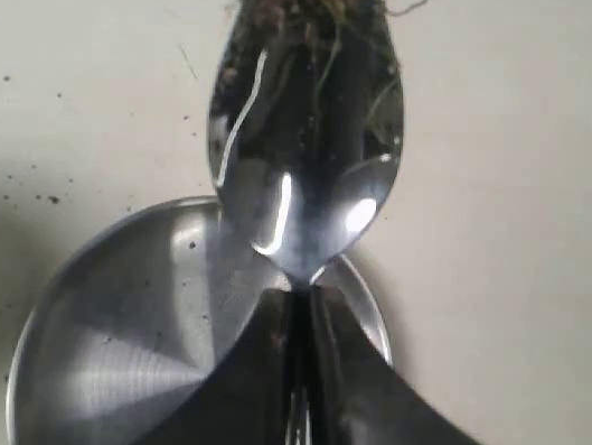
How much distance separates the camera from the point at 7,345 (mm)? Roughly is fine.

298

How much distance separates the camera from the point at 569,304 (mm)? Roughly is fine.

371

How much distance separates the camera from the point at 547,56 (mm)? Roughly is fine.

407

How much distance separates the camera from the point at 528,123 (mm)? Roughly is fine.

392

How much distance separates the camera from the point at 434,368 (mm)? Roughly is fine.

344

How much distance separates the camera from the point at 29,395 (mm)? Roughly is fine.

286

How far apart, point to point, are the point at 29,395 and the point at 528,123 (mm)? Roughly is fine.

354

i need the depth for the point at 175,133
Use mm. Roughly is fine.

338

